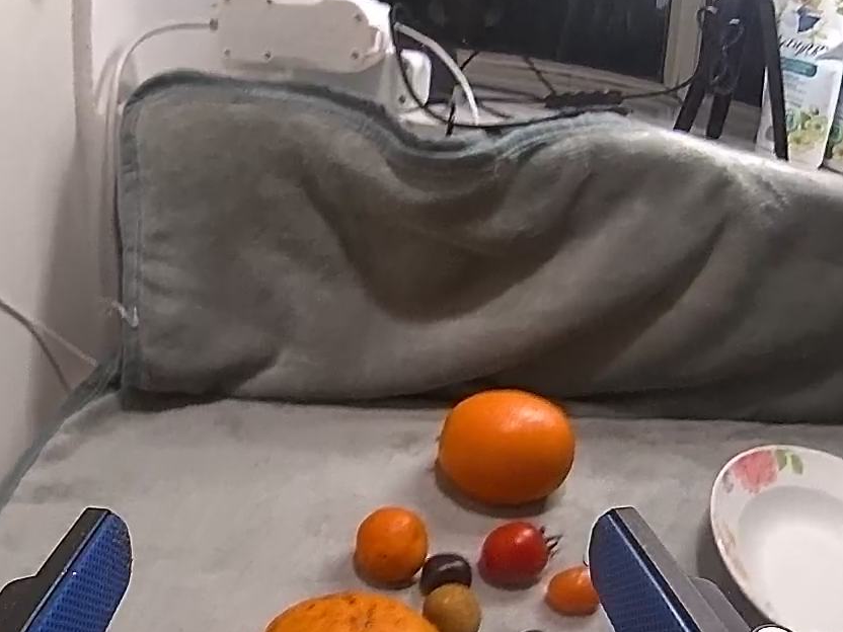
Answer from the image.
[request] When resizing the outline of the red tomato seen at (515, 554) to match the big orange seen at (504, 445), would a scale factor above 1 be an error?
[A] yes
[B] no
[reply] B
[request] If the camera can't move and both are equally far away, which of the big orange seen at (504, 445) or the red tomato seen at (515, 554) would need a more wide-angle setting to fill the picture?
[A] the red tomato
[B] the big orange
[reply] B
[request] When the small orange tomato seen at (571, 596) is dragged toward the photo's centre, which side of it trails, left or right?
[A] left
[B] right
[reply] B
